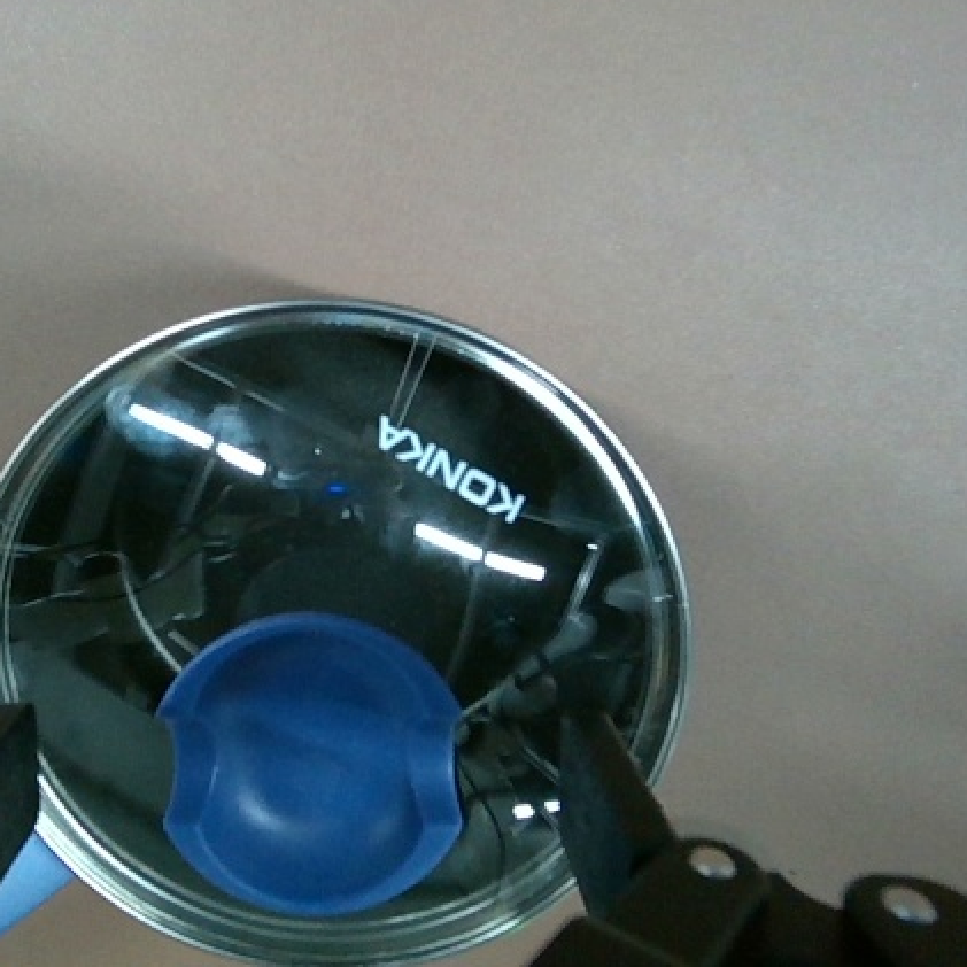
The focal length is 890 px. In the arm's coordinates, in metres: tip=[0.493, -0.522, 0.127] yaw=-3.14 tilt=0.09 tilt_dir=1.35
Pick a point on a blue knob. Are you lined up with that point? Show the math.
Blue knob: pixel (308, 761)
Where the gripper would land: (302, 752)
Gap right in the picture: about 0.001 m
Gap up in the picture: about -0.002 m
Picture right, in the arm's axes = (cos(yaw), sin(yaw)) = (cos(-3.14), sin(-3.14)) = (-1.000, -0.002)
Picture up, in the arm's axes = (-sin(yaw), cos(yaw)) = (0.002, -1.000)
Move = gap right * picture right + gap up * picture up = 0.001 * (-1.000, -0.002) + (-0.002) * (0.002, -1.000) = (-0.001, 0.002) m
Goal = tip + move = (0.493, -0.522) + (-0.001, 0.002) = (0.492, -0.520) m
Length of the move = sqrt((-0.001)^2 + 0.002^2) = 0.002 m
Lined up (within 0.02 m)? 0.002 < 0.02, so yes
